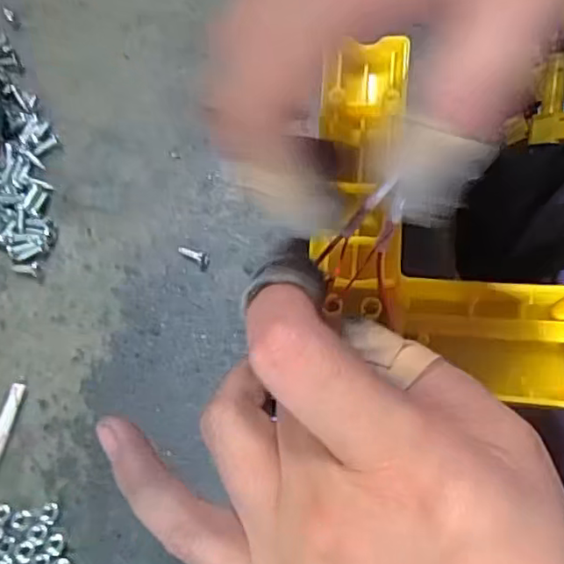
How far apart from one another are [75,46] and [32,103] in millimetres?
42

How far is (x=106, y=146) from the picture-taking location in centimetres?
28.2

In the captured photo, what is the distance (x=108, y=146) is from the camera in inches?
11.09

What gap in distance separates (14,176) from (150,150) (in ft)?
0.198

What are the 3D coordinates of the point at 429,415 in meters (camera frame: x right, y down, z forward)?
(0.034, 0.031, 0.132)

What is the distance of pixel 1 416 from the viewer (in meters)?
0.231

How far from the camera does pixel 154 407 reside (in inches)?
9.09

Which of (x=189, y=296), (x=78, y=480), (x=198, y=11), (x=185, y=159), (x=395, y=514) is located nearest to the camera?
(x=395, y=514)

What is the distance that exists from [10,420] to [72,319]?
4.5cm

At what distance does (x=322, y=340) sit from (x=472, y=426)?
2.09 inches

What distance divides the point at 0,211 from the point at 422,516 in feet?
0.729

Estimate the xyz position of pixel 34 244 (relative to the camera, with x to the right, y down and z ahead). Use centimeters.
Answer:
(-10.5, -1.6, 26.1)

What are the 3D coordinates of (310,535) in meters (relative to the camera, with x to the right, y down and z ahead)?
(0.007, 0.060, 0.135)

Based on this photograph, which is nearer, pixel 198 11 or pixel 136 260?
pixel 136 260

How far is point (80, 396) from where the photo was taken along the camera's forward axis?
0.774ft

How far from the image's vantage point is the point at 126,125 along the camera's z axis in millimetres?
286

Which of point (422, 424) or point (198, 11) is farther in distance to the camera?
point (198, 11)

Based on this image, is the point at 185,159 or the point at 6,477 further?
the point at 185,159

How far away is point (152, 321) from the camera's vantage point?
245mm

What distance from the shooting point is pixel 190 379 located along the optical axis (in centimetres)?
23.3

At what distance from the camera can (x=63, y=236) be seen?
0.867ft

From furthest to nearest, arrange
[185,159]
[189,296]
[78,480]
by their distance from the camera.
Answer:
[185,159] → [189,296] → [78,480]

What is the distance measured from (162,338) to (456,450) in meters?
0.144
